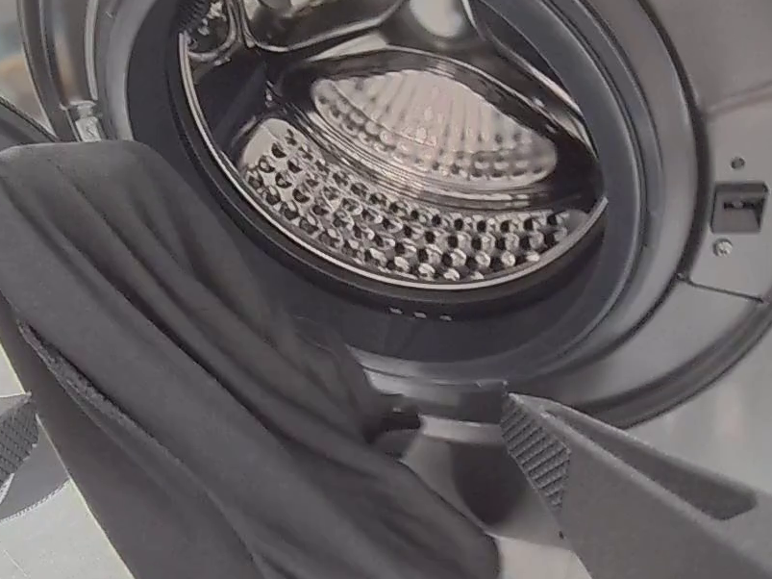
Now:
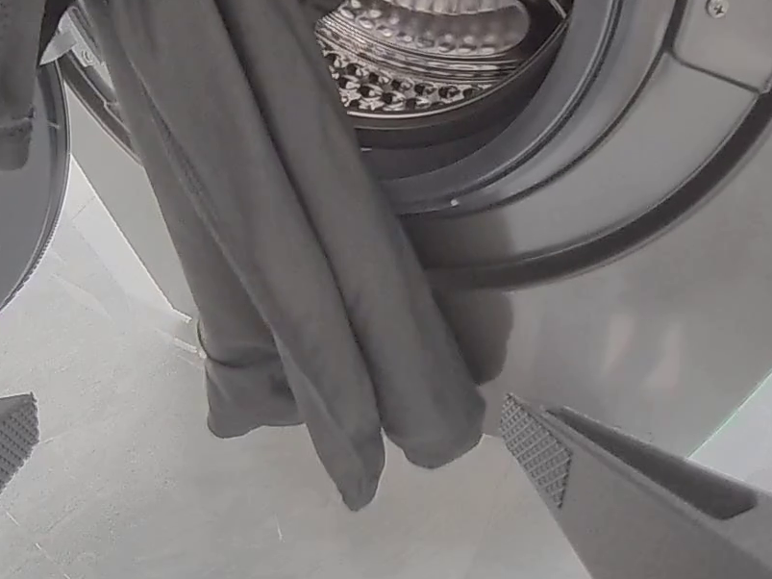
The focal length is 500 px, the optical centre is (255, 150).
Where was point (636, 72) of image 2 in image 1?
[655, 293]
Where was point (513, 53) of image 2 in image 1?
[550, 185]
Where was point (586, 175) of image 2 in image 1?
[616, 361]
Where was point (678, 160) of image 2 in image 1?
[692, 349]
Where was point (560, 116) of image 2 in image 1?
[591, 324]
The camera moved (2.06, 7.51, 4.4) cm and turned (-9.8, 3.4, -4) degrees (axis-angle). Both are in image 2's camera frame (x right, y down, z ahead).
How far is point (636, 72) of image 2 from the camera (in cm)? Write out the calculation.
Match in image 1: (655, 293)
Lens distortion: too large to triangulate
Estimated depth ≈ 16.5 cm
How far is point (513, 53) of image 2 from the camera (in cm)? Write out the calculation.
Match in image 1: (550, 185)
Lens distortion: too large to triangulate
Estimated depth ≈ 47.7 cm
